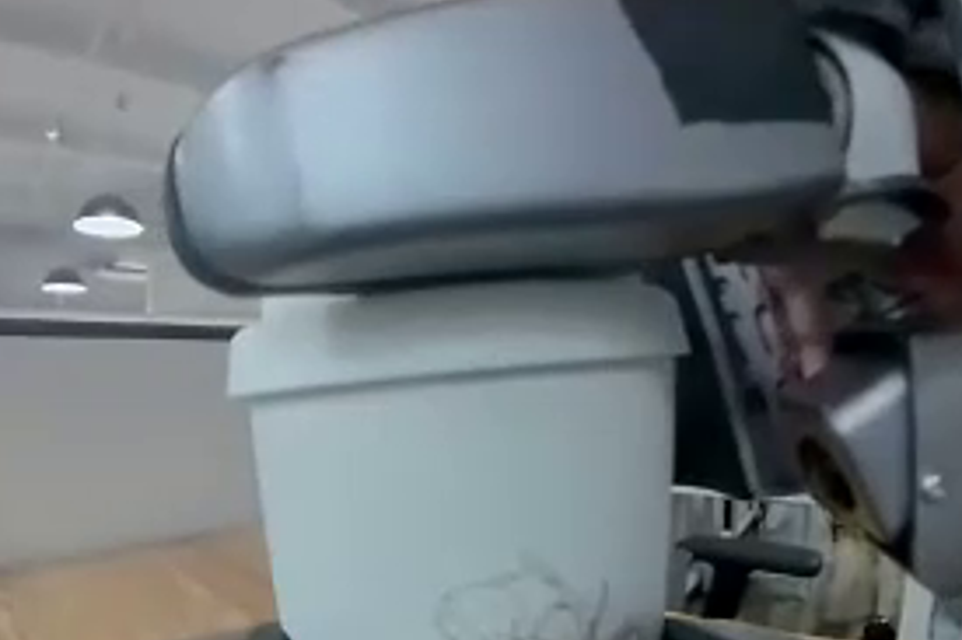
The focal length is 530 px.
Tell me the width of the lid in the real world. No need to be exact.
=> 1 cm
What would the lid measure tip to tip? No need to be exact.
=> 6 cm
